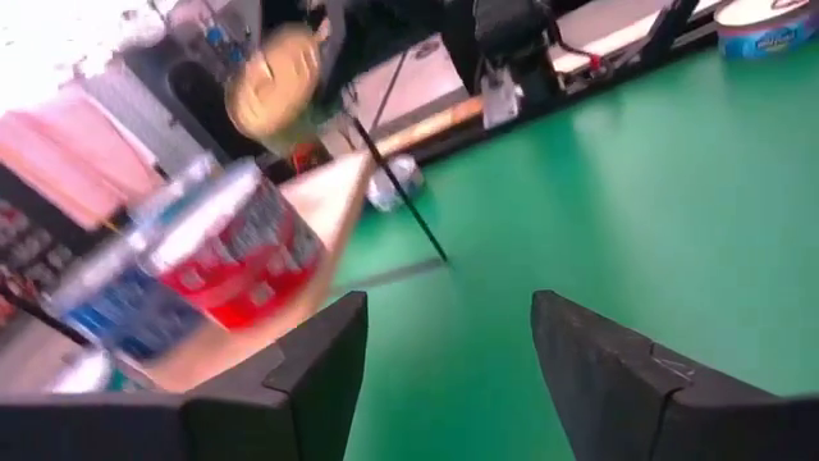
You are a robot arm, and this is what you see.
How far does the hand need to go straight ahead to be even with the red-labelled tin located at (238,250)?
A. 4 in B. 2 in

A

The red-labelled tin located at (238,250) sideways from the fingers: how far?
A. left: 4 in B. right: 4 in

A

